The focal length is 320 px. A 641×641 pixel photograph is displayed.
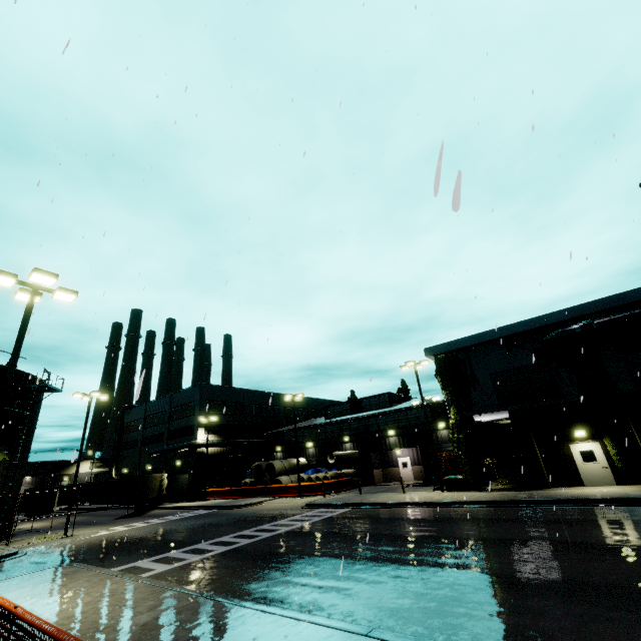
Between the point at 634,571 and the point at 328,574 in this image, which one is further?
the point at 328,574

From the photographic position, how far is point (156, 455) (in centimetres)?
4669

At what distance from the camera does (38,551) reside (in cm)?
1900

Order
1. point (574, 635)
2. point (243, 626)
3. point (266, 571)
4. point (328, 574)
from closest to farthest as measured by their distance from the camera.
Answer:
point (574, 635), point (243, 626), point (328, 574), point (266, 571)

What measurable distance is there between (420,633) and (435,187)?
8359 millimetres

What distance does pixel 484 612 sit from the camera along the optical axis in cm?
675

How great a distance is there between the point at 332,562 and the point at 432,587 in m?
4.09

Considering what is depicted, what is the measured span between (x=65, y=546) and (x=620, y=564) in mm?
27223

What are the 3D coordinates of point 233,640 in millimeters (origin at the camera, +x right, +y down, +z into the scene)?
(-1662, 6139, 6148)

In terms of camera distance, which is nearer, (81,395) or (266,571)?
(266,571)

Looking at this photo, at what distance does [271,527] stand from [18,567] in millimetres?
12177

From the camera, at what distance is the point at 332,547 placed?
42.8 feet

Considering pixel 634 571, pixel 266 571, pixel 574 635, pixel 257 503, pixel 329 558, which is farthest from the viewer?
pixel 257 503

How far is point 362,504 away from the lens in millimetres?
22531

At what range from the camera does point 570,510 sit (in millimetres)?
15016

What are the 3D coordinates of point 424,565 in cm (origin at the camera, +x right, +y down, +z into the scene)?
(320, 755, 988)

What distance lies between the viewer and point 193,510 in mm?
32188

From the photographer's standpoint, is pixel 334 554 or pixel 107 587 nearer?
pixel 107 587

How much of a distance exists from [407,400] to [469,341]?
22.5m

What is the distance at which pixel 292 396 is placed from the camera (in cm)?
3494

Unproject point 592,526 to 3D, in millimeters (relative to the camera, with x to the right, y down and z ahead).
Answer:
(10248, 7756, 12078)

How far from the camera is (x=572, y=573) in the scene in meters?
8.18

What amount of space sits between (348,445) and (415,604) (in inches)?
1325
